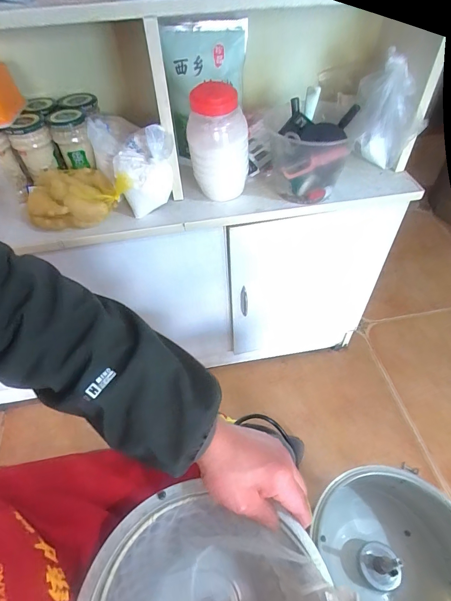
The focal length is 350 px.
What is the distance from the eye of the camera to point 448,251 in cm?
137.1

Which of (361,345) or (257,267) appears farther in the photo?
(361,345)

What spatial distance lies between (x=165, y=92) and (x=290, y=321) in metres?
0.636

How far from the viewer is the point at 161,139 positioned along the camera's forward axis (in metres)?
0.589

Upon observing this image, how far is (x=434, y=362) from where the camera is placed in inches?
46.04

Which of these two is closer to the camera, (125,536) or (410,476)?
(125,536)

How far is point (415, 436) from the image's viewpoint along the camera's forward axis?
0.978 m

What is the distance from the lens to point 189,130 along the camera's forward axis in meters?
0.594

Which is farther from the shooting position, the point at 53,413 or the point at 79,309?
the point at 53,413

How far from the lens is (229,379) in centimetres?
112.1

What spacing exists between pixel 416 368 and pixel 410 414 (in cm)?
18.4

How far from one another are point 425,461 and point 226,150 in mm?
944

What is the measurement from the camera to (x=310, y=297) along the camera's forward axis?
90.0cm

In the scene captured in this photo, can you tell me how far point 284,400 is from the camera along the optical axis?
108.1cm

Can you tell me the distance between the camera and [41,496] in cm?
35.8

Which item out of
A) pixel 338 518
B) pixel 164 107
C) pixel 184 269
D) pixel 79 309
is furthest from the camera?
pixel 184 269

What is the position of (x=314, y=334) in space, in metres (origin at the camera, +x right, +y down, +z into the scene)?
(0.267, 0.101, 1.039)

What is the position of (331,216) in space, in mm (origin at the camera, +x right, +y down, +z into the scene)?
(216, -172, 702)

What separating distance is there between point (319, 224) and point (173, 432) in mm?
553

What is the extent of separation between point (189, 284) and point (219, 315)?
13.6cm

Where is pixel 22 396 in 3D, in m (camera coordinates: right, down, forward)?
(-0.617, 0.291, 1.049)

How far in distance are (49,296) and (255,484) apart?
0.244m

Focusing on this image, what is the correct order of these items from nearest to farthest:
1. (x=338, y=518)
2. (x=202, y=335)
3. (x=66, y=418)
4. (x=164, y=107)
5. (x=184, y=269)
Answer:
(x=164, y=107), (x=338, y=518), (x=184, y=269), (x=202, y=335), (x=66, y=418)
